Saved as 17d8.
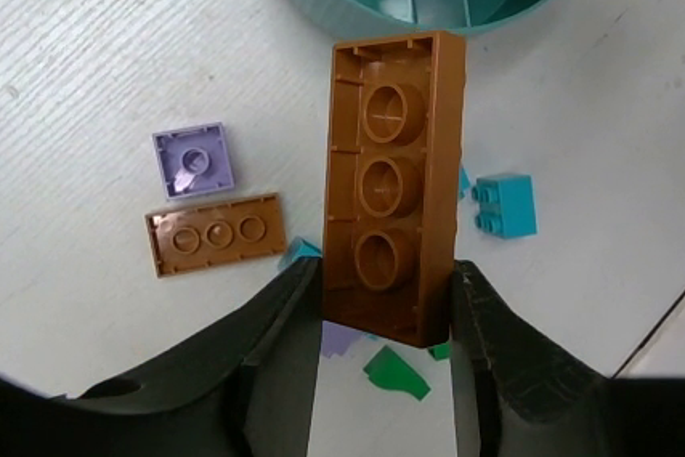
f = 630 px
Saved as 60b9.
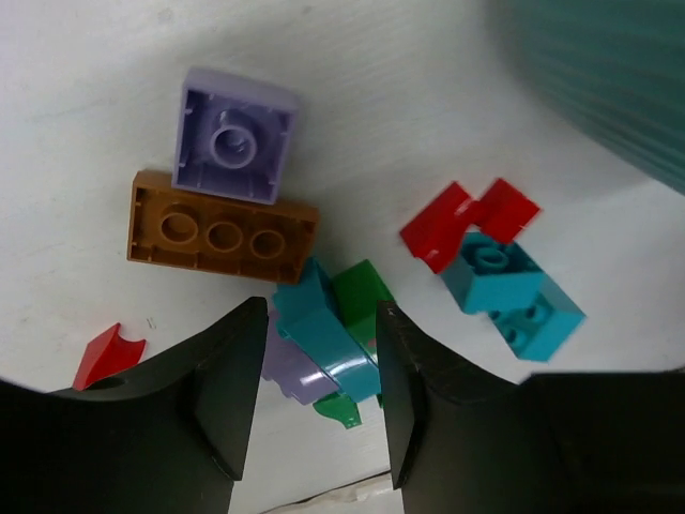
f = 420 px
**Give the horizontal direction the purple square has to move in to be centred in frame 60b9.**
right

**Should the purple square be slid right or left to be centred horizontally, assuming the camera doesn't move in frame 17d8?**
right

